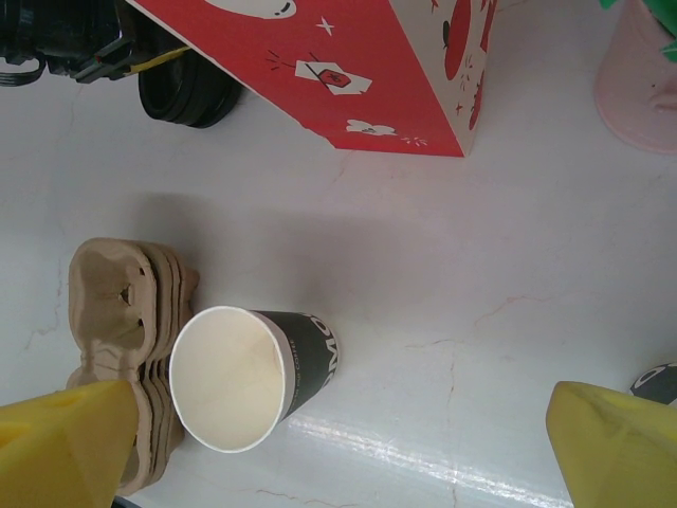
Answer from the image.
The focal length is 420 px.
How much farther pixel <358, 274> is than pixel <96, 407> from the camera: 254 millimetres.
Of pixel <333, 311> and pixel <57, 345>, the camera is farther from pixel <57, 345>.
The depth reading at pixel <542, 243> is 280 millimetres.
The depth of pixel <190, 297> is 403 millimetres.
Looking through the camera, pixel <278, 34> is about 173 millimetres away.
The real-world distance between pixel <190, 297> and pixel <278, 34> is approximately 291 millimetres.
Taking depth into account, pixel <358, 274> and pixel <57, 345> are 390 millimetres apart.
